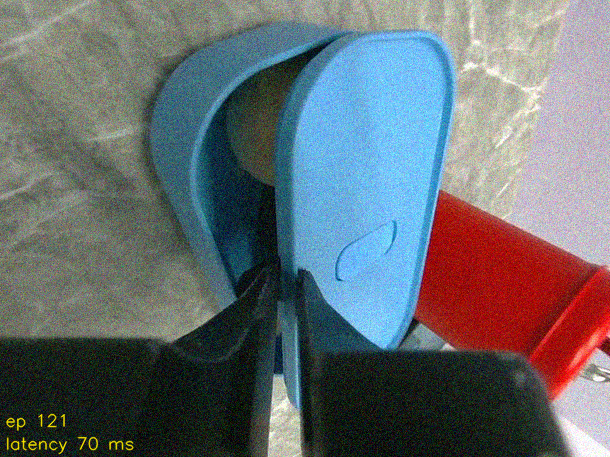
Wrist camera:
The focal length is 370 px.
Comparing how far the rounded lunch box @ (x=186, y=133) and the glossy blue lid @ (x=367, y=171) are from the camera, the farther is the glossy blue lid.
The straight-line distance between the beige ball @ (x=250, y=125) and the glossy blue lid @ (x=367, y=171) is 0.051 m.
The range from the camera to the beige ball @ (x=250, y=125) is 0.146 m.
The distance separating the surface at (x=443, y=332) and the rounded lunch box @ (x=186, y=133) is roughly 0.235 m.
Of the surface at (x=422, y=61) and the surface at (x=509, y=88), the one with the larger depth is the surface at (x=509, y=88).
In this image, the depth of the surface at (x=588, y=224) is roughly 0.470 m.
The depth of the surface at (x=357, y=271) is 0.180 m.
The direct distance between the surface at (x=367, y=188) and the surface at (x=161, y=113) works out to 0.085 m.
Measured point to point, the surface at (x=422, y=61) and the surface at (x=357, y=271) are 0.096 m apart.
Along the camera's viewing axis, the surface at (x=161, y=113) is 0.131 m out.
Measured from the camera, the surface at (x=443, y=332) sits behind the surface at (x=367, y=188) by 0.114 m.
